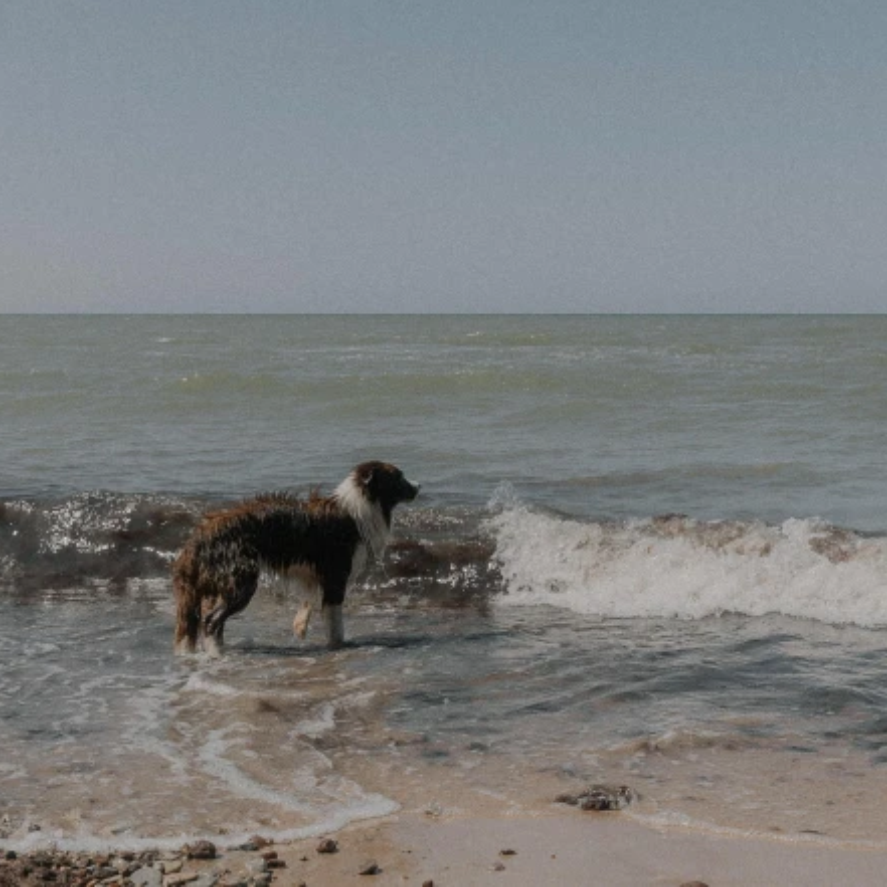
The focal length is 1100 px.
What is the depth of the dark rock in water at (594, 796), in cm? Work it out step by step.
Edges: (554, 797), (634, 797)
Physical size ≈ 36.5 cm
Size in the image = 634 - 554 = 80 px
Distance = focal length * physical size / size in the image = 1100 * 36.5 / 80 = 501.9 cm
